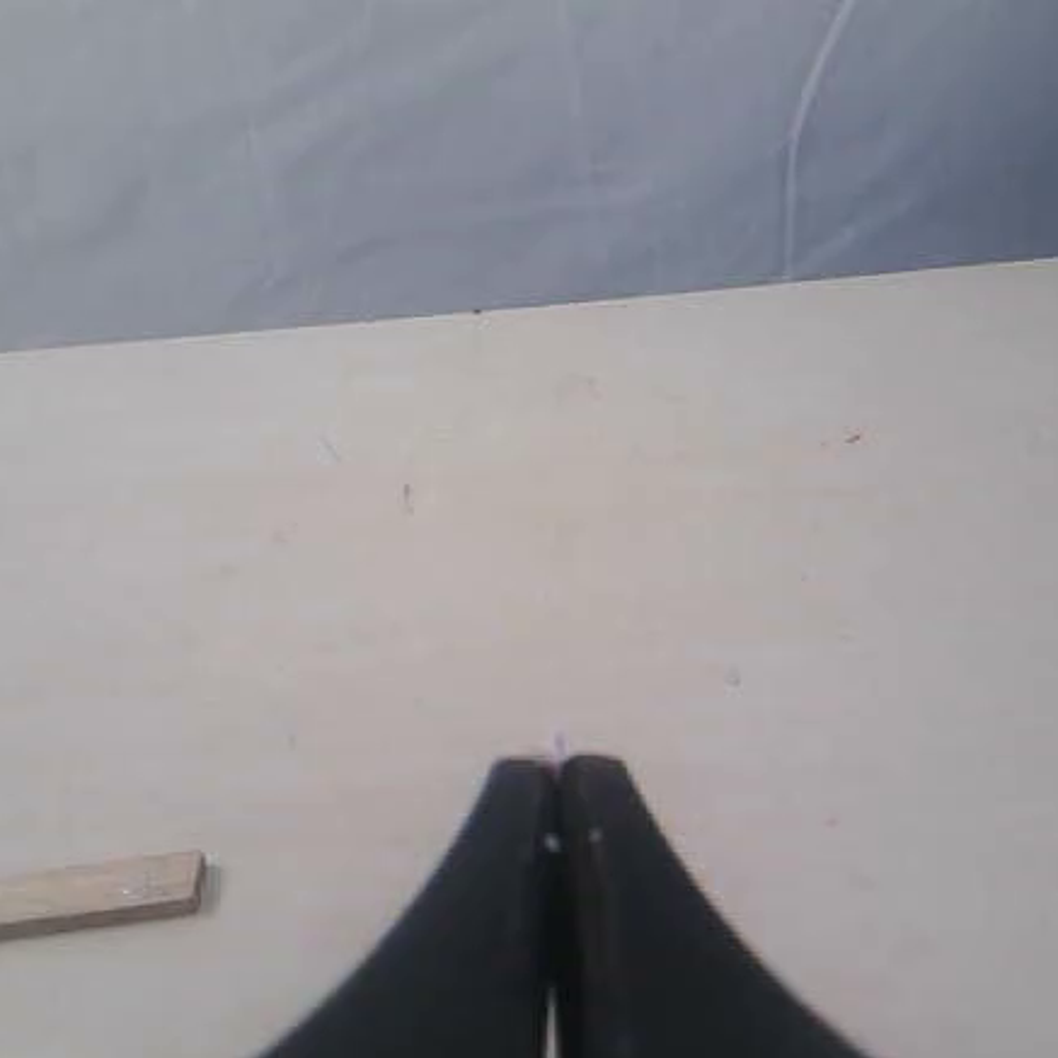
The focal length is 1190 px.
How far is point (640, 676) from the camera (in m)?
0.419
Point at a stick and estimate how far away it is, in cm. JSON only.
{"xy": [3, 901], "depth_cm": 35.3}
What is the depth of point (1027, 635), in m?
0.422
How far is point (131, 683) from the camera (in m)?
0.439
